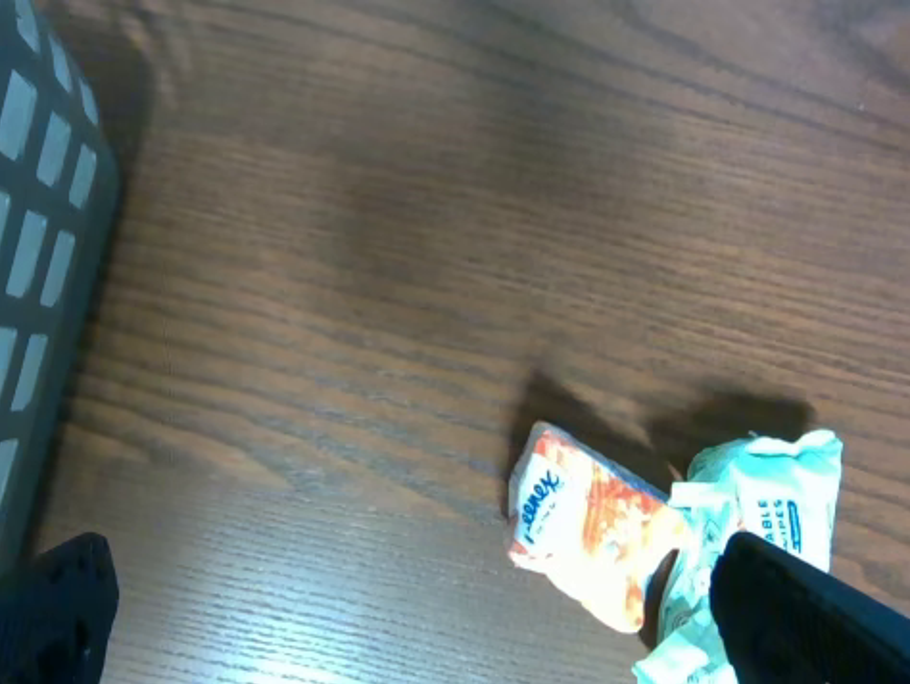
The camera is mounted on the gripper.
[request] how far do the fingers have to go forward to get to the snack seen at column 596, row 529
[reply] Around 9.5 cm forward.
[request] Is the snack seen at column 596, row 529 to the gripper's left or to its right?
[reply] Pretty sure it's right.
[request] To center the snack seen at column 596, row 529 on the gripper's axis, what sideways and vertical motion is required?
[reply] It's 6.4 cm right and 7.9 cm down.
